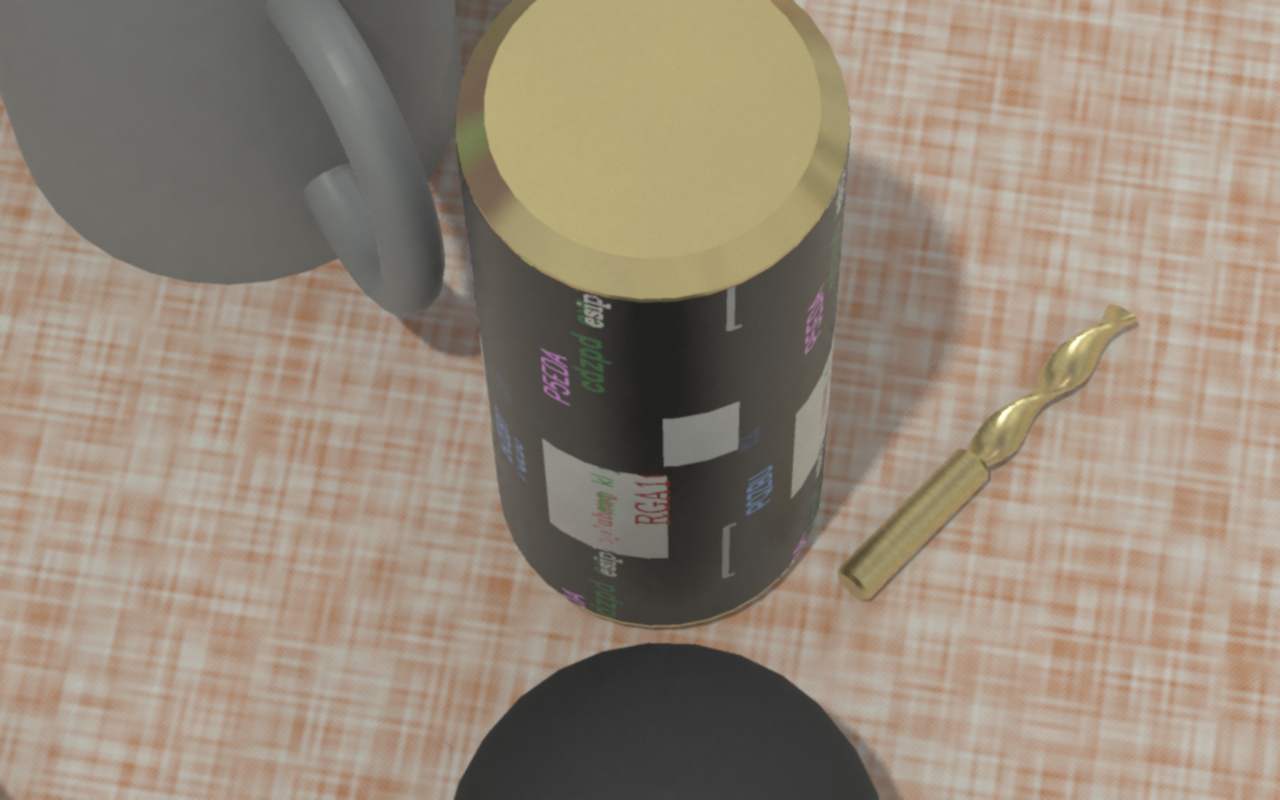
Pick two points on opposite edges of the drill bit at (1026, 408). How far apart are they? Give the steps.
Real size ~ 6.8 cm
Endpoints: (847, 589), (1125, 310)
Apparent size = sqrt((1125 - 847)**2 + (589 - 310)**2) = 394 px
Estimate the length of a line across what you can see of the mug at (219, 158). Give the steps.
Real size ~ 7.0 cm
Endpoints: (24, 158), (441, 158)
Apparent size = 441 - 24 = 417 px
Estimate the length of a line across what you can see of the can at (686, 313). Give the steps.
Real size ~ 5.1 cm
Endpoints: (477, 313), (835, 313)
Apparent size = 835 - 477 = 358 px
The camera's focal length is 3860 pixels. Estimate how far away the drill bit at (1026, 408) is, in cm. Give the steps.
Distance = focal length * real size / apparent size = 3860 * 6.8 / 394 = 66.6 cm
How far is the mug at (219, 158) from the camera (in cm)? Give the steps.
Distance = focal length * real size / apparent size = 3860 * 7.0 / 417 = 64.8 cm
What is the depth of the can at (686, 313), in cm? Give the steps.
Distance = focal length * real size / apparent size = 3860 * 5.1 / 358 = 55.0 cm
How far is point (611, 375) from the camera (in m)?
0.532
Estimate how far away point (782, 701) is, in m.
0.565
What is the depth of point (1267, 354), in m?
0.646
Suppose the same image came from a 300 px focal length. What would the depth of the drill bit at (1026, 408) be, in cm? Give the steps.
Distance = focal length * real size / apparent size = 300 * 6.8 / 394 = 5.2 cm
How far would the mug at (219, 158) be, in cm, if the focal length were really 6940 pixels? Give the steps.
Distance = focal length * real size / apparent size = 6940 * 7.0 / 417 = 116.5 cm
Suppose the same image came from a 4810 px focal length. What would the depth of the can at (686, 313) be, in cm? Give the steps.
Distance = focal length * real size / apparent size = 4810 * 5.1 / 358 = 68.5 cm
